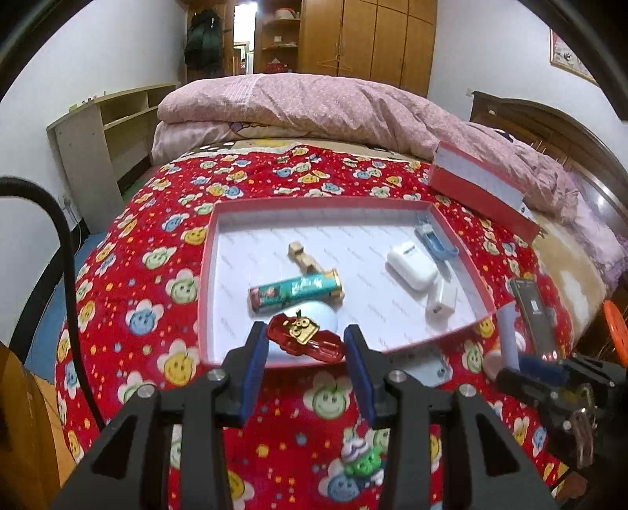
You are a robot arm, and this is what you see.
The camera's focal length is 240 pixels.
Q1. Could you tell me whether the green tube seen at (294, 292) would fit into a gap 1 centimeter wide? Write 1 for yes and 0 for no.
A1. 0

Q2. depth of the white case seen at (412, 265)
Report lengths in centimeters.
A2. Approximately 22.8 centimeters

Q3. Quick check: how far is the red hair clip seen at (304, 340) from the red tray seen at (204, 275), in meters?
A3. Approximately 0.121 meters

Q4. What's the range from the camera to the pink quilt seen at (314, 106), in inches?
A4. Approximately 23.7 inches

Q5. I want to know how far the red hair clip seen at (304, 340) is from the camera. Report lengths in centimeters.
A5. Approximately 11.2 centimeters

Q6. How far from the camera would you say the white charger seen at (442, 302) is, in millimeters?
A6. Approximately 202 millimeters

